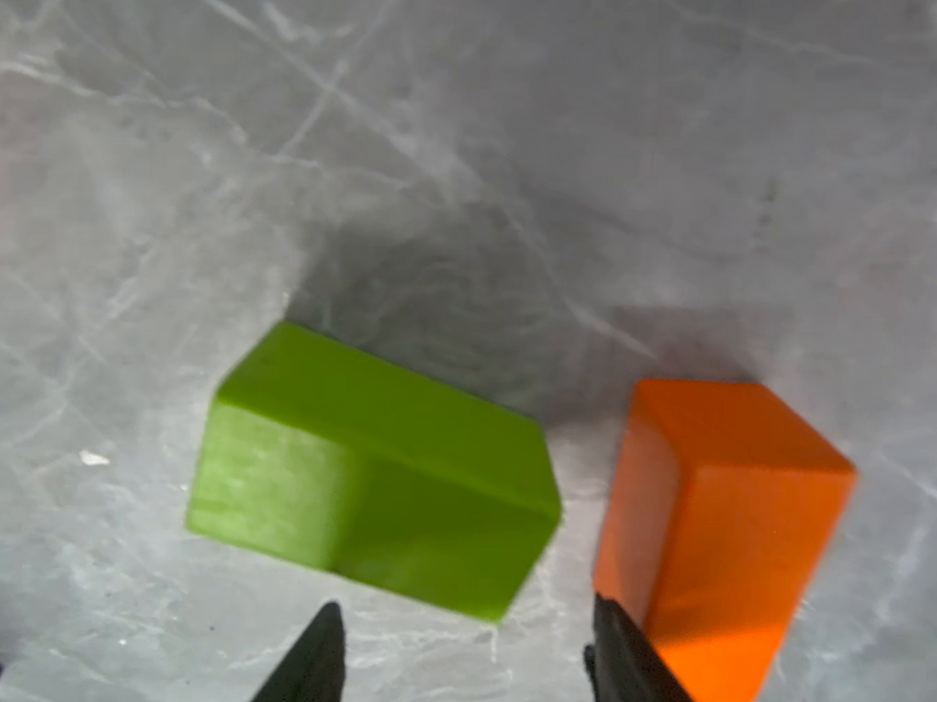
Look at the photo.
Query: What's the distance between the gripper's fingertips and the green block @ (368,474) in cm? Number only.
Result: 4.0
Query: how much left or right till im lined up with the orange block @ (730,489)
Use cm. Number only. Positive means left.
Result: -4.8
